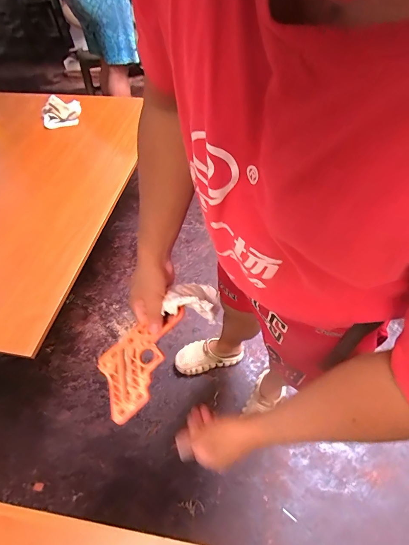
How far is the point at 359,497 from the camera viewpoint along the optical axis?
97.6 cm

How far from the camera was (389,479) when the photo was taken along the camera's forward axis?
991 millimetres

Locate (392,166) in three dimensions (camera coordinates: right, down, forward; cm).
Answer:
(9.4, -5.3, 15.2)

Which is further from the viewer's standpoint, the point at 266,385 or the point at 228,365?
the point at 228,365

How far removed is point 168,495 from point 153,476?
75 millimetres

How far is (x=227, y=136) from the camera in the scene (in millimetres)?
254

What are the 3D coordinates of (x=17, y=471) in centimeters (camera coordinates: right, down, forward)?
(-65.5, 69.7, 107.2)

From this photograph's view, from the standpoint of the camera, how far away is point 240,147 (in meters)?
0.257

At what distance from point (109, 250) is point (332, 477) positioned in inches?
55.56

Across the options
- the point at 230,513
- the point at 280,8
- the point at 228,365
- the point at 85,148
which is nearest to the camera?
the point at 280,8

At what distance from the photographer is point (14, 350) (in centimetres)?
77.8

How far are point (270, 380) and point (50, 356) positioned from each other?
0.933 metres

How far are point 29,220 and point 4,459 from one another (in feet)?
2.815

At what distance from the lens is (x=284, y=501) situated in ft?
3.209

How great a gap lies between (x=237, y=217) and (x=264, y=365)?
1.035 meters

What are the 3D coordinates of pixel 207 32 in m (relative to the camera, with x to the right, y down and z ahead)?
(0.002, -0.164, 0.209)

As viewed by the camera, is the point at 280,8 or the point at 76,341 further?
the point at 76,341

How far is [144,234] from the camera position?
45.7cm

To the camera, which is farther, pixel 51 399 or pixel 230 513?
pixel 51 399

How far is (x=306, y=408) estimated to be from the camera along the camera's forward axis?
1.229ft

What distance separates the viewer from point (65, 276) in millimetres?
923

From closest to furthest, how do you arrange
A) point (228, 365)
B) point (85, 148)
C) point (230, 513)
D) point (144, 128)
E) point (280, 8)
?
point (280, 8) < point (144, 128) < point (230, 513) < point (228, 365) < point (85, 148)

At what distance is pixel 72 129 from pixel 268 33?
1.523 m
